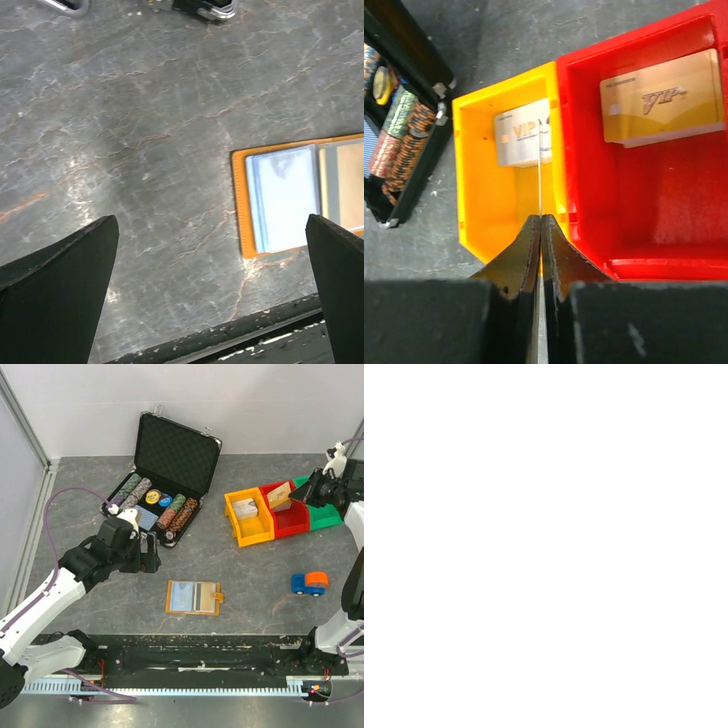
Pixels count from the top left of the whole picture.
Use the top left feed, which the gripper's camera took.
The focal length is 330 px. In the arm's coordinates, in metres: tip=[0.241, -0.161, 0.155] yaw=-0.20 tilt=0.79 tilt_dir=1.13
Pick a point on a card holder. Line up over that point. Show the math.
Card holder: at (239, 201)
Going straight down, the gripper lands at: (174, 185)
Offset right in the picture ≈ 0.058 m
Offset up in the picture ≈ -0.017 m
Picture right, in the arm's axes = (cos(yaw), sin(yaw)) = (cos(-0.20), sin(-0.20)) = (0.980, -0.199)
Picture up, in the arm's axes = (-sin(yaw), cos(yaw)) = (0.199, 0.980)
Move = offset right × picture right + offset up × picture up = 0.058 × (0.980, -0.199) + (-0.017) × (0.199, 0.980) = (0.053, -0.028) m
New position = tip + move = (0.241, -0.161) + (0.053, -0.028) = (0.294, -0.189) m
Distance to move = √(0.053² + (-0.028)²) = 0.060 m
Lined up before moving (within 0.02 m)? 0.060 ≥ 0.02, so no
